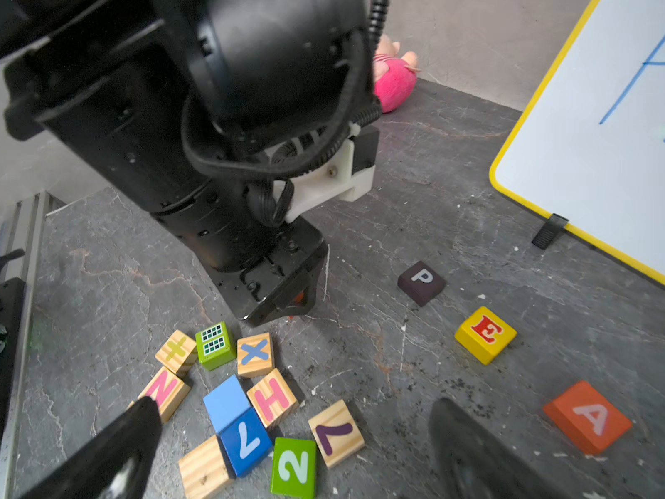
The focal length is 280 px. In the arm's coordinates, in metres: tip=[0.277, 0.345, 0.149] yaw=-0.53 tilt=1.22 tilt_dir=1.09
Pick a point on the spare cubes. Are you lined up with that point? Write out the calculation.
Spare cubes: at (255, 354)
Going straight down, the gripper lands at: (325, 468)
Error right in the picture: about -0.055 m
Error up in the picture: about 0.074 m
Picture right, in the arm's axes = (cos(yaw), sin(yaw)) = (cos(-0.53), sin(-0.53)) = (0.863, -0.506)
Picture up, in the arm's axes = (-sin(yaw), cos(yaw)) = (0.506, 0.863)
Move = error right * picture right + error up * picture up = -0.055 * (0.863, -0.506) + 0.074 * (0.506, 0.863) = (-0.010, 0.092) m
New position = tip + move = (0.277, 0.345) + (-0.010, 0.092) = (0.267, 0.437) m
Distance to move = sqrt((-0.010)^2 + 0.092^2) = 0.093 m
Lined up (within 0.02 m)? 0.093 >= 0.02, so no
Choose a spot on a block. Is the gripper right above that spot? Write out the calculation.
Block: at (587, 417)
Going straight down, the gripper lands at: (325, 468)
Error right in the picture: about 0.170 m
Error up in the picture: about 0.022 m
Picture right, in the arm's axes = (cos(yaw), sin(yaw)) = (cos(-0.53), sin(-0.53)) = (0.863, -0.506)
Picture up, in the arm's axes = (-sin(yaw), cos(yaw)) = (0.506, 0.863)
Move = error right * picture right + error up * picture up = 0.170 * (0.863, -0.506) + 0.022 * (0.506, 0.863) = (0.158, -0.067) m
New position = tip + move = (0.277, 0.345) + (0.158, -0.067) = (0.435, 0.278) m
Distance to move = sqrt(0.158^2 + (-0.067)^2) = 0.172 m
Lined up (within 0.02 m)? 0.172 >= 0.02, so no
